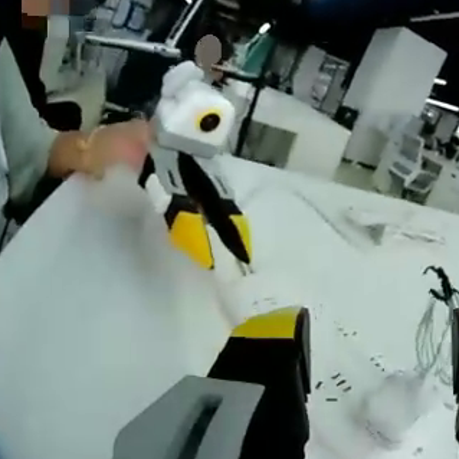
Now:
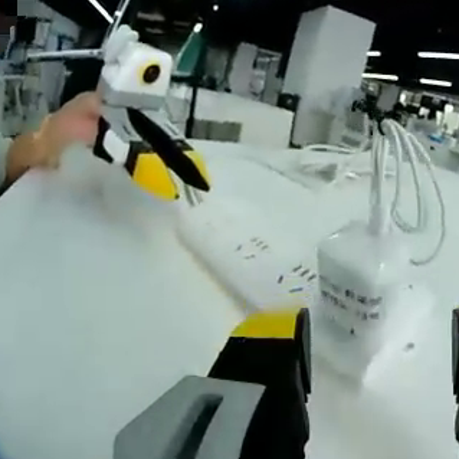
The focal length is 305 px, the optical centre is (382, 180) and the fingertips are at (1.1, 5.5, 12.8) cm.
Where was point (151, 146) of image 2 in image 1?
[195, 202]
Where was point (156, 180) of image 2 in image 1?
[193, 242]
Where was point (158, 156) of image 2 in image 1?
[201, 214]
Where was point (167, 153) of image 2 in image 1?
[212, 211]
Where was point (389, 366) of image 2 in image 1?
out of view
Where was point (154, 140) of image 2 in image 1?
[201, 193]
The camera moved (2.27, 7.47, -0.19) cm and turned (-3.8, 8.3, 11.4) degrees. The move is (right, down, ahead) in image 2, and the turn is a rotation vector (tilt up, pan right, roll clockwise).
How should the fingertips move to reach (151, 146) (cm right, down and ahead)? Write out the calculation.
In image 1: (195, 202)
Lens distortion: too large to triangulate
Estimated depth ≈ 22.5 cm
Right of the camera ≈ -21.7 cm
Down from the camera ≈ -3.3 cm
From the fingertips = (right, down, depth) − fingertips = (-21.7, -3.3, 22.5) − (1.1, 5.5, 12.8) = (-22.8, -8.8, 9.7) cm
Between the fingers? no
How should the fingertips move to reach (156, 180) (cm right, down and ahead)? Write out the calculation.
In image 1: (193, 242)
Lens distortion: too large to triangulate
Estimated depth ≈ 22.3 cm
Right of the camera ≈ -20.7 cm
Down from the camera ≈ 0.0 cm
From the fingertips = (right, down, depth) − fingertips = (-20.7, 0.0, 22.3) − (1.1, 5.5, 12.8) = (-21.8, -5.5, 9.5) cm
Between the fingers? no
